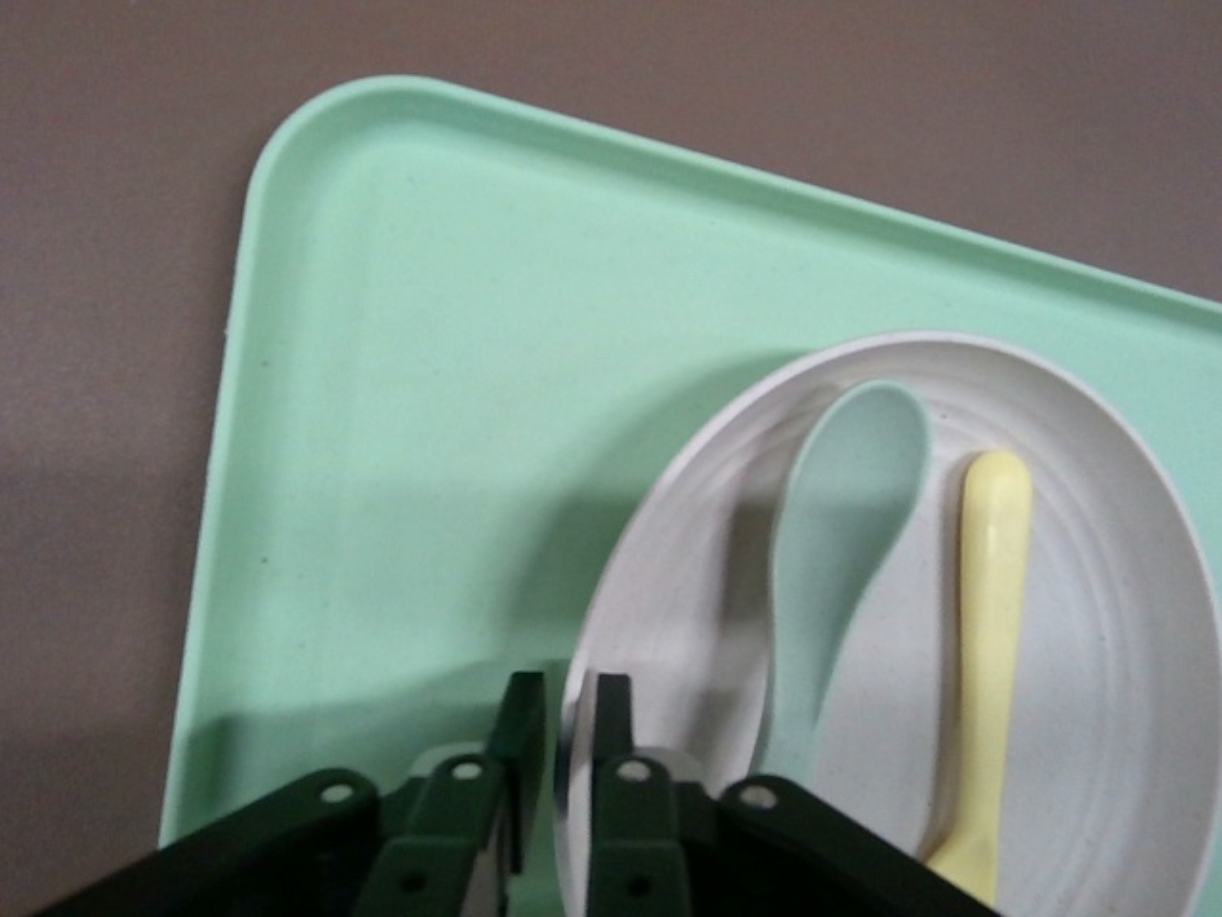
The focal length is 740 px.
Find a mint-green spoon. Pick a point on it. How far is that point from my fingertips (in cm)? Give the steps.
Where the fingertips would meet: pixel (570, 746), depth ≈ 16.4 cm
Mint-green spoon: pixel (854, 486), depth ≈ 17.9 cm
Ahead = object depth − fingertip depth = 17.9 − 16.4 = 1.5 cm
Right of the fingertips ≈ 6.8 cm
Down from the fingertips ≈ -5.8 cm
Distance = √(ahead² + right² + down²) = √(1.5² + 6.8² + (-5.8)²) = 9.1 cm
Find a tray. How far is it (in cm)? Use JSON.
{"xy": [499, 300], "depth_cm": 16.8}
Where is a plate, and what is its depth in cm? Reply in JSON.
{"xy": [1110, 810], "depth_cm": 20.4}
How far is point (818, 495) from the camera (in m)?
0.174
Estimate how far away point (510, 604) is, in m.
0.166
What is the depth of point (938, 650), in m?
0.201
